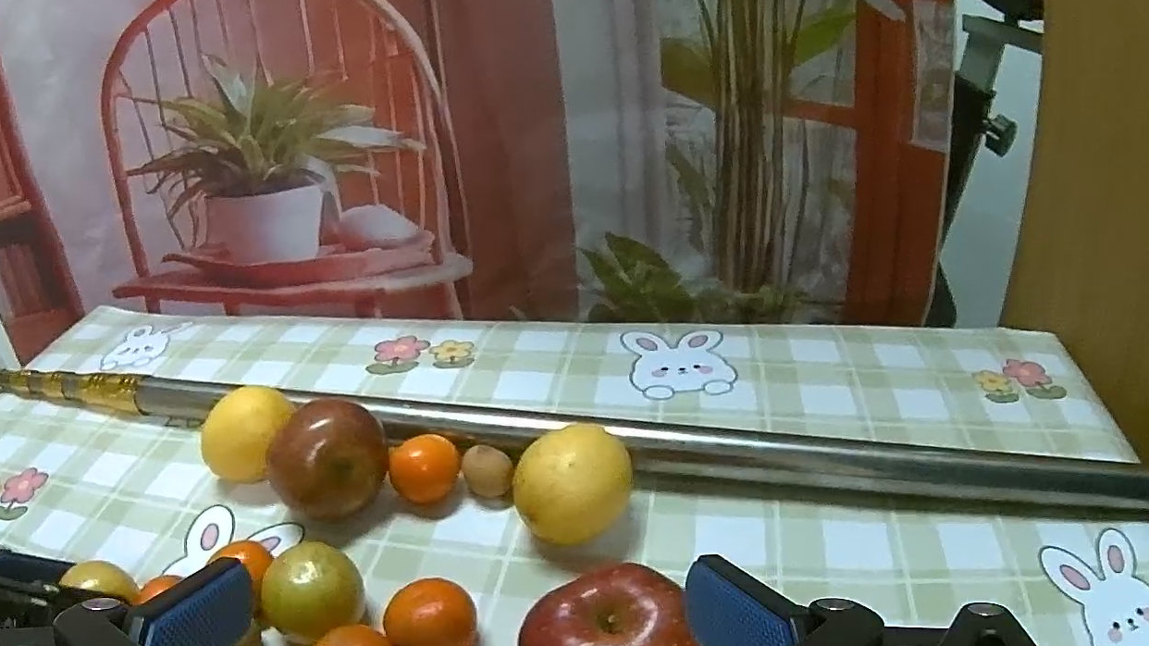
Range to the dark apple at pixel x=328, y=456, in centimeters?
34.3 centimeters.
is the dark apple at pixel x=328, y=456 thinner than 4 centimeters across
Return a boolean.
False
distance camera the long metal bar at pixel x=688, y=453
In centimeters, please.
34.2 centimeters.
